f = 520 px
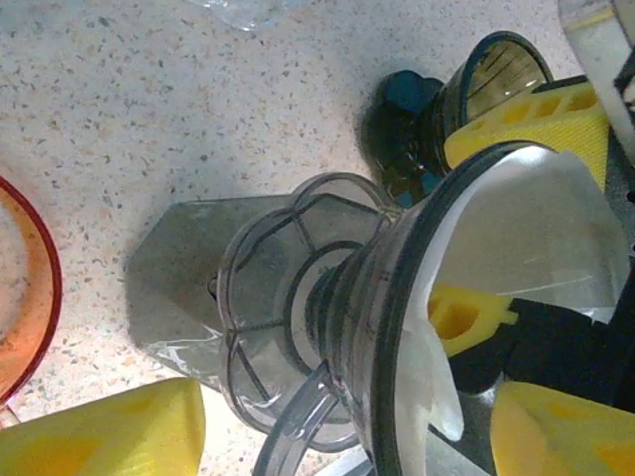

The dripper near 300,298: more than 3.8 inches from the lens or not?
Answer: yes
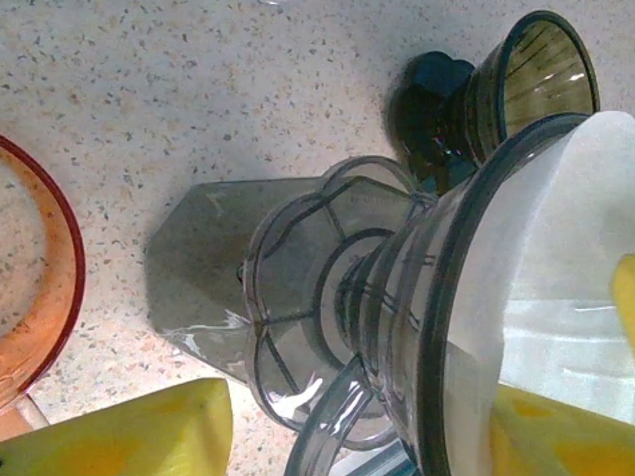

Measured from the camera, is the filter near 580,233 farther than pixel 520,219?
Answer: yes
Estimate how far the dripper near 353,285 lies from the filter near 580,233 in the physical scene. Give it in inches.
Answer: 2.4 inches
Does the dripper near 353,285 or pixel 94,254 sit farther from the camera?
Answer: pixel 94,254
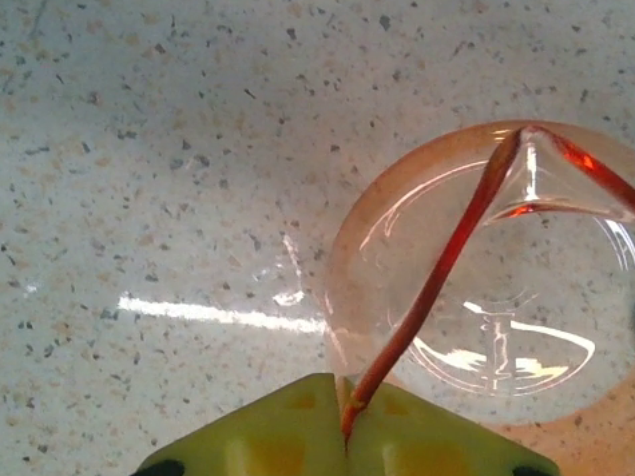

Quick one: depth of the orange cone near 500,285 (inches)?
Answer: 7.4 inches
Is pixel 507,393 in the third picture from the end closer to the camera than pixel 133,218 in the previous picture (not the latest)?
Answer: yes
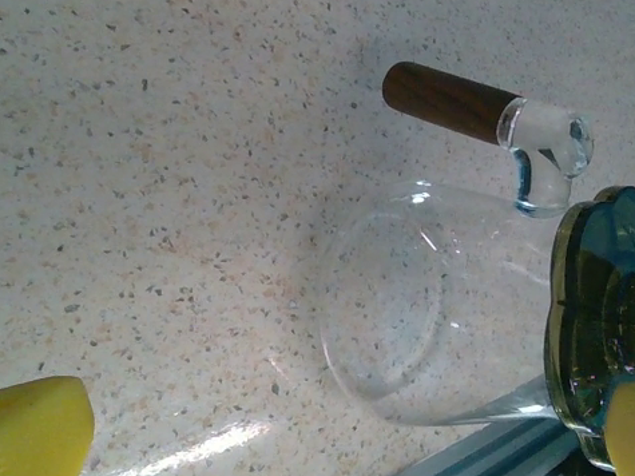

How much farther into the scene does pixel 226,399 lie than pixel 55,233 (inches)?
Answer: 1.5 inches
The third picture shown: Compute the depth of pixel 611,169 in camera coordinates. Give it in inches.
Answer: 7.1 inches
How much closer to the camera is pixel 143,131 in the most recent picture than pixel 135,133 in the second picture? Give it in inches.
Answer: 1.3 inches
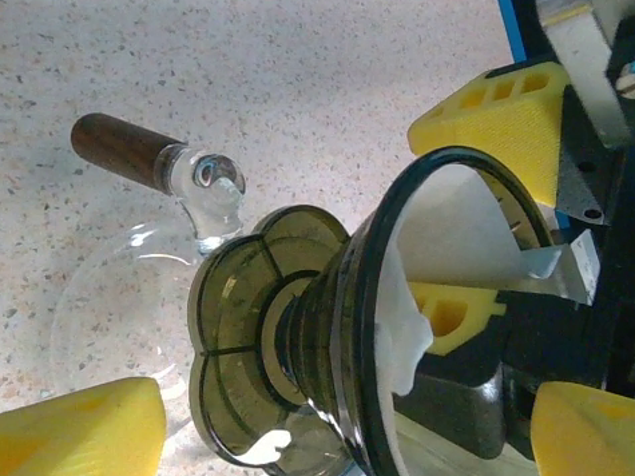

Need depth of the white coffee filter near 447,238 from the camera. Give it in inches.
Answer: 5.9 inches
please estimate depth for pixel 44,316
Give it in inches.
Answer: 9.3 inches
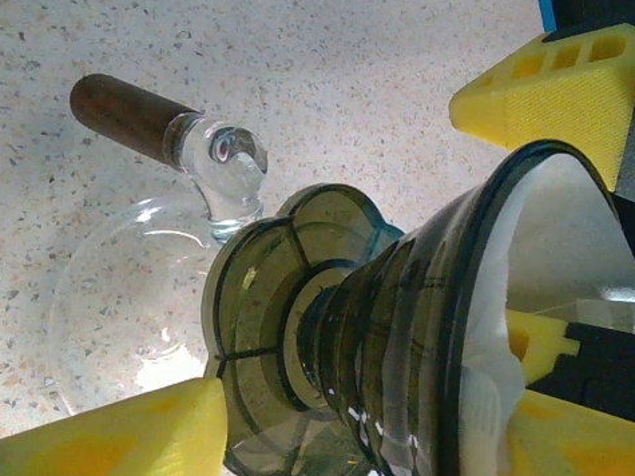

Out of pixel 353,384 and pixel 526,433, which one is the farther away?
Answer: pixel 353,384
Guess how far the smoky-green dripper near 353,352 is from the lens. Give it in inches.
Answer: 4.4 inches
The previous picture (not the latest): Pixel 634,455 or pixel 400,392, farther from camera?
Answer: pixel 400,392
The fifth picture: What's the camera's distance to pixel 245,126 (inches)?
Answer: 12.8 inches
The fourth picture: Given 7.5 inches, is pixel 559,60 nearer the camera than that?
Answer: no
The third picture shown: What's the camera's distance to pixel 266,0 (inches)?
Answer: 5.6 inches
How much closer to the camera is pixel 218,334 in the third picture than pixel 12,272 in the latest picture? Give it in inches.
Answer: 1.4 inches
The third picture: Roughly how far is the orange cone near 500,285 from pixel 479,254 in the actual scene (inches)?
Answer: 0.6 inches
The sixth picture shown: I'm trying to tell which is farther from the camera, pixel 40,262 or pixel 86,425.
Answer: pixel 40,262
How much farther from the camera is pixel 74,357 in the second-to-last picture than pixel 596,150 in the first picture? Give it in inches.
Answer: 3.4 inches
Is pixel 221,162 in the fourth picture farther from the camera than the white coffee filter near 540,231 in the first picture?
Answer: yes
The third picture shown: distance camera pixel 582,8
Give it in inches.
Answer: 6.2 inches
